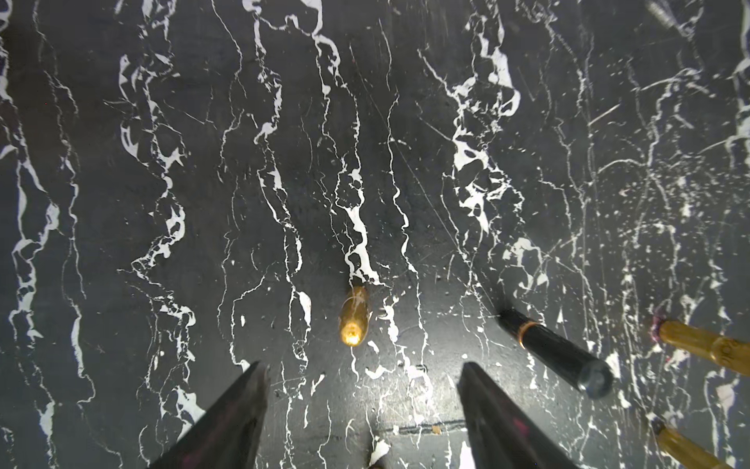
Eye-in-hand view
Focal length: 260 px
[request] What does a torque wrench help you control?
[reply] It helps you control how tightly a bolt or nut is turned.
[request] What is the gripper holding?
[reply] Nothing, it looks empty.
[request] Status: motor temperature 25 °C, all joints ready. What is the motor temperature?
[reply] 25 °C
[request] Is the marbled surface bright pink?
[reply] No, the surface is black or dark grey with white veins.
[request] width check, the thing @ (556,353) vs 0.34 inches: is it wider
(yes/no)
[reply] yes
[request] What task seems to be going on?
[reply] The gripper seems to be about to pick up a small object from the marbled surface.
